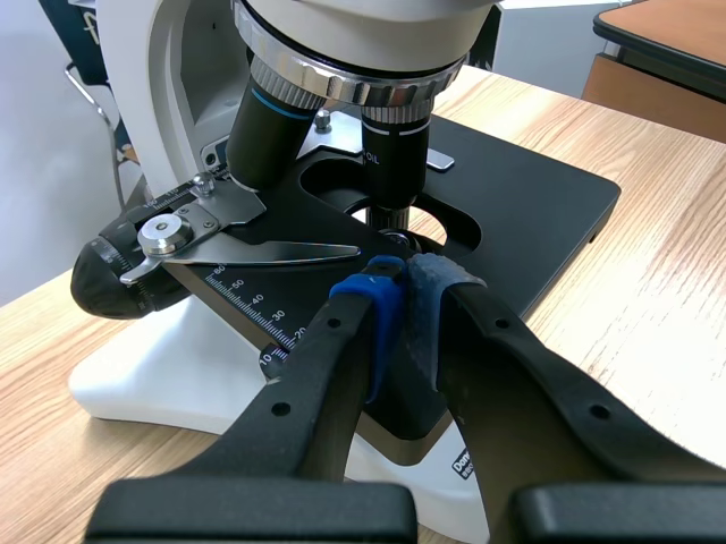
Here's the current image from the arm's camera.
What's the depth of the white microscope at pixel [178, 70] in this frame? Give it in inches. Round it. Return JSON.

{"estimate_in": 7}

